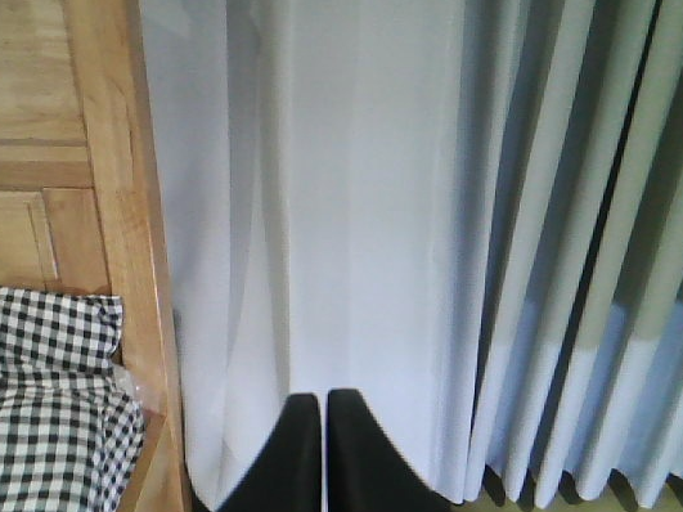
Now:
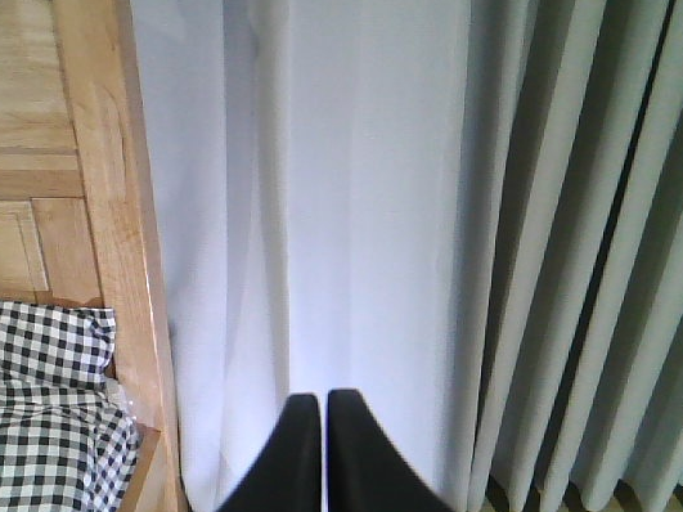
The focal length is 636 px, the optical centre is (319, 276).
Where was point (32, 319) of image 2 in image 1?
[42, 306]
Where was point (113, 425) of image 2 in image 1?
[120, 408]
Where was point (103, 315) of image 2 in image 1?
[110, 303]
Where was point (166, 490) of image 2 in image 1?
[170, 475]
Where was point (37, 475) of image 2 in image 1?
[49, 453]
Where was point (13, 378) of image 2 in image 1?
[24, 363]
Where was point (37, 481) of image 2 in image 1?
[49, 459]
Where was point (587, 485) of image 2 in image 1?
[581, 474]
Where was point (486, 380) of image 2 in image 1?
[482, 370]
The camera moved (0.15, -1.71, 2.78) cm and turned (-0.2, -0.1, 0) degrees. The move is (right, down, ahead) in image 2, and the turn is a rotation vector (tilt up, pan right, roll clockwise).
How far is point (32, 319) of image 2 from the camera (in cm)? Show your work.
Match in image 1: (42, 306)
Lens distortion: small
Without the rotation = (42, 306) rotated by (0.2, 0.1, 0) degrees = (43, 304)
Disparity in y = 304 - 319 = -15 px
Pixels from centre = 304 - 276 = 28 px
Depth = (focal length * move down - pixels from centre * move ahead) / disparity = (636 * (-1.71) - 28 * 2.78) / (-15) = (-1087.56 - 77.84) / (-15) = -1165.4 / (-15) = 77.7 cm
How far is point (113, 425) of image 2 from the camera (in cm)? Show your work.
Match in image 1: (120, 408)
Lens distortion: small
Without the rotation = (120, 408) rotated by (0.2, 0.1, 0) degrees = (121, 406)
Disparity in y = 406 - 425 = -19 px
Pixels from centre = 406 - 276 = 130 px
Depth = (focal length * move down - pixels from centre * move ahead) / disparity = (636 * (-1.71) - 130 * 2.78) / (-19) = (-1087.56 - 361.4) / (-19) = -1448.96 / (-19) = 76.3 cm
